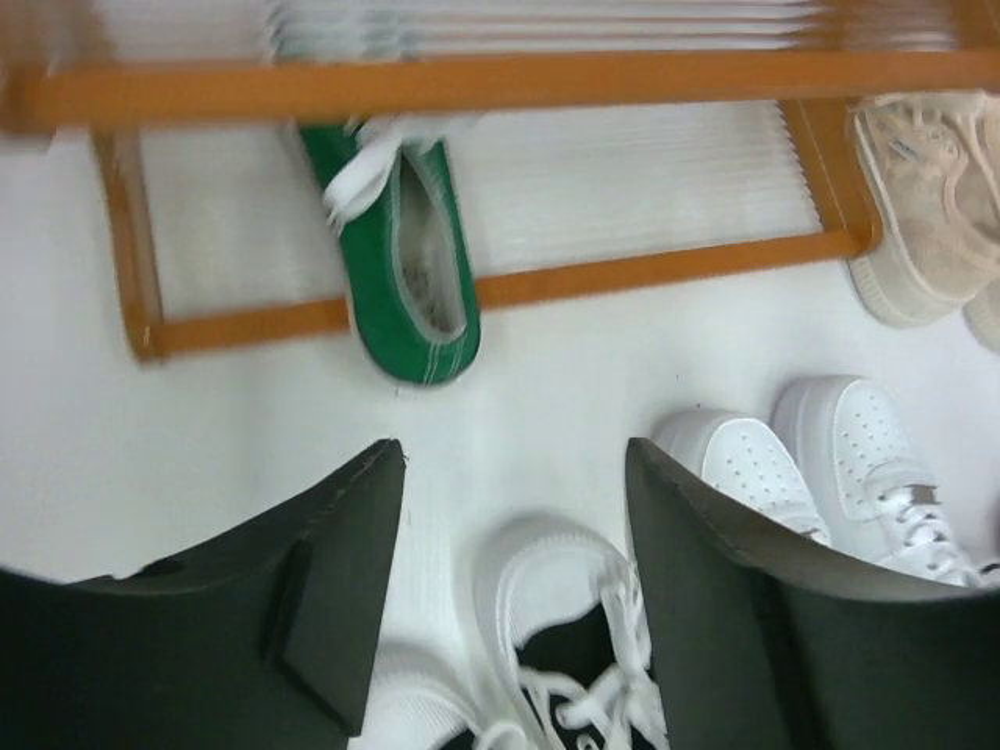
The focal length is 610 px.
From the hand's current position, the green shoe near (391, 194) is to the left.
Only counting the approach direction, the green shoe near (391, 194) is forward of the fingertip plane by 17 cm.
